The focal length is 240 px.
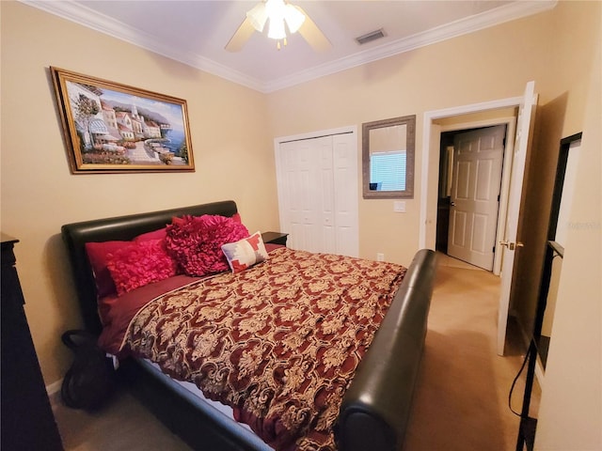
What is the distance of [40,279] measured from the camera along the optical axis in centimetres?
171

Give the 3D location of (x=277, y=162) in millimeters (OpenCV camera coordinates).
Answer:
(-348, -960, 3654)

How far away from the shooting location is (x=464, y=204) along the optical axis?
3.90m

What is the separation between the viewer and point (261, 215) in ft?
11.7

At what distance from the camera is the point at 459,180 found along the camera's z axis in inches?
156

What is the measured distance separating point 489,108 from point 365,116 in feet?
3.92

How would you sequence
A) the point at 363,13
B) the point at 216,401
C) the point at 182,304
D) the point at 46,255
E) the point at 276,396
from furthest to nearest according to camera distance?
the point at 363,13 → the point at 46,255 → the point at 182,304 → the point at 216,401 → the point at 276,396

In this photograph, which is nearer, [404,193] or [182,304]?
[182,304]

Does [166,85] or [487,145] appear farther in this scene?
[487,145]

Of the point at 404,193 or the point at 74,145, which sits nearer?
the point at 74,145

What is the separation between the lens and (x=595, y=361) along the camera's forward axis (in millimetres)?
590

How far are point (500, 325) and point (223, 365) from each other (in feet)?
6.91

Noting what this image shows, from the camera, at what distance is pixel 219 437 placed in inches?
44.6

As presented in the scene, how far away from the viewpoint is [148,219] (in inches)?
86.1

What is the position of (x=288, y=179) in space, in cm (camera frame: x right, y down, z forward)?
(-19, -69, 364)

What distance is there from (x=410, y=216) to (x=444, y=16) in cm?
188

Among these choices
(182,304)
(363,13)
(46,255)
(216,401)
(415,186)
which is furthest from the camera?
(415,186)

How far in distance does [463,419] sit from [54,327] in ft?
9.33

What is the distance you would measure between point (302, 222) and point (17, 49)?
3011mm

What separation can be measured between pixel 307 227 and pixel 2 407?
303 cm

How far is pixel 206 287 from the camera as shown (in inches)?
67.7

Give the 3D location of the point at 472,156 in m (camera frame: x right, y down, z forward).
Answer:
(2.62, -1.05, 3.68)

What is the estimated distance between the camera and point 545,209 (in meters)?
1.90
